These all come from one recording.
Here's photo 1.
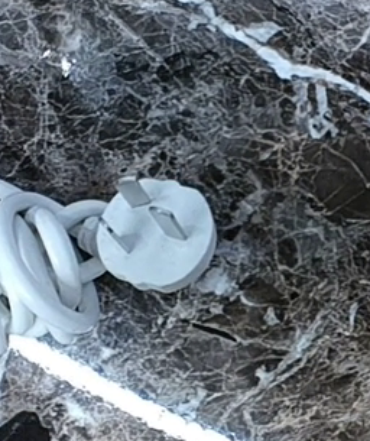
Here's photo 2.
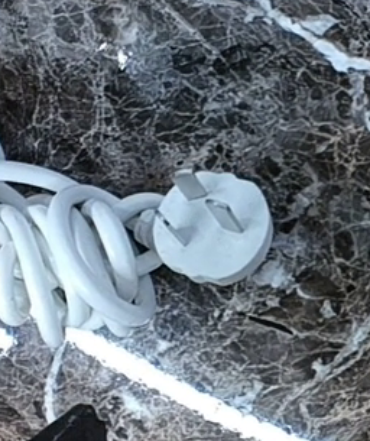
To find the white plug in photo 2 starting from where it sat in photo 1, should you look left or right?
Right.

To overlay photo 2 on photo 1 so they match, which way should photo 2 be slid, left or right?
Left.

